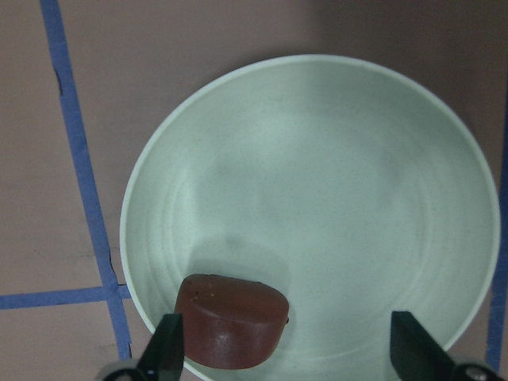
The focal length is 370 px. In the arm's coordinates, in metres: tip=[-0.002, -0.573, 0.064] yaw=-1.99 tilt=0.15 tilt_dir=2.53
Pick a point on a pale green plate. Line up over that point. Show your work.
Pale green plate: pixel (316, 178)
Spot straight below the gripper: (279, 260)
Error right in the image ≈ 0.021 m
Error up in the image ≈ 0.051 m
Image right, in the arm's axes = (cos(yaw), sin(yaw)) = (cos(-1.99), sin(-1.99)) = (-0.407, -0.913)
Image up, in the arm's axes = (-sin(yaw), cos(yaw)) = (0.913, -0.407)
Move = error right × image right + error up × image up = 0.021 × (-0.407, -0.913) + 0.051 × (0.913, -0.407) = (0.038, -0.040) m
Goal = tip + move = (-0.002, -0.573) + (0.038, -0.040) = (0.036, -0.613) m
Distance to move = √(0.038² + (-0.040)²) = 0.055 m
Lined up to begin with (within 0.02 m)? 0.055 ≥ 0.02, so no
